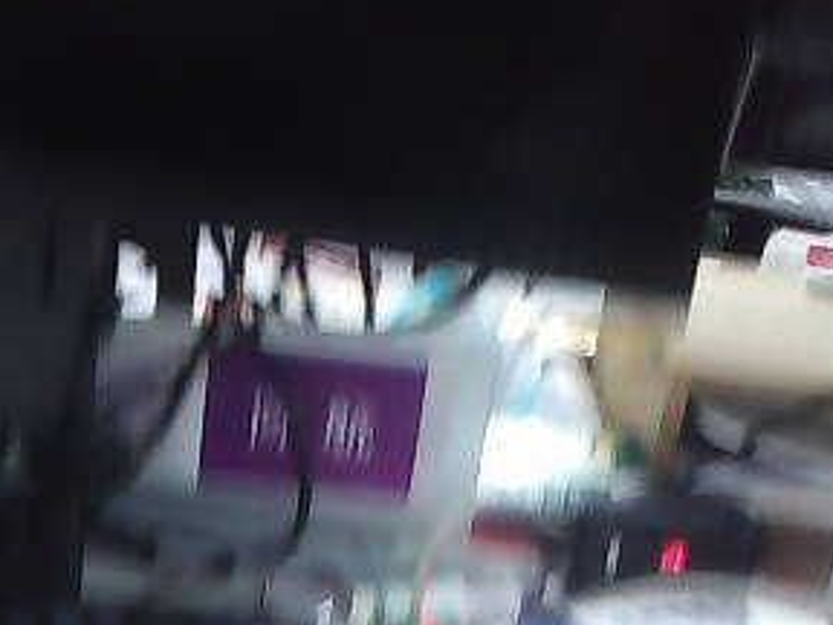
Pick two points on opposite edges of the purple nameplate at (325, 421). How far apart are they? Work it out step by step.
Real span ≈ 10.8 cm
Edge pixels: (203, 411), (417, 430)
Span in the image = sqrt((417 - 203)^2 + (430 - 411)^2) = 215 px
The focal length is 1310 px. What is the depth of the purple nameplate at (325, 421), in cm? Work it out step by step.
Depth = focal length * real span / span in the image = 1310 * 10.8 / 215 = 65.8 cm
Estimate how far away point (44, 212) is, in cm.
46.6
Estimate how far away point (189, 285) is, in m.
0.673
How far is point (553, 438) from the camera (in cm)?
76.5
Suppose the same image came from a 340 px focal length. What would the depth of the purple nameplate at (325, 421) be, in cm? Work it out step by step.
Depth = focal length * real span / span in the image = 340 * 10.8 / 215 = 17.1 cm
